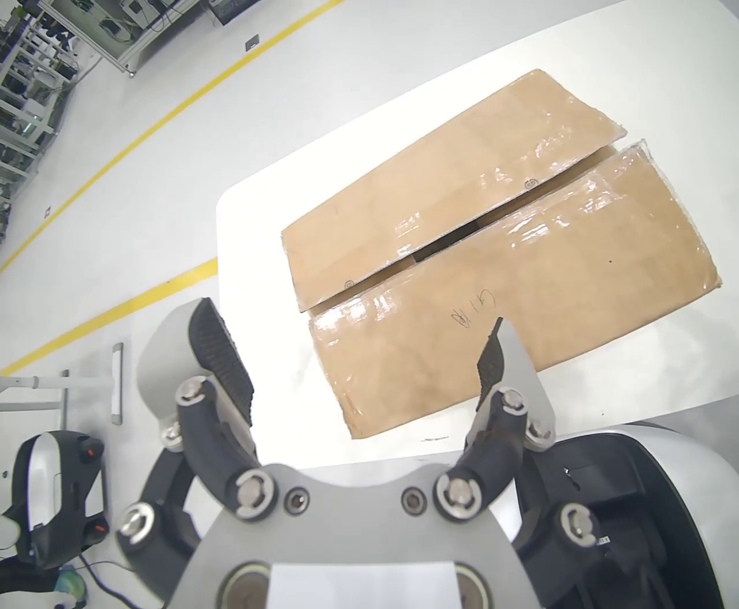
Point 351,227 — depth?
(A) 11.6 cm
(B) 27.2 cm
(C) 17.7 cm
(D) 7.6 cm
B
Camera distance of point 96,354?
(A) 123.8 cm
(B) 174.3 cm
B
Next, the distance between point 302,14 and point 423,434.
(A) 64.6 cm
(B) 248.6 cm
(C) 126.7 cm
B
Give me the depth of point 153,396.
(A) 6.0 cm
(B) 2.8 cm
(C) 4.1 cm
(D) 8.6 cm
D
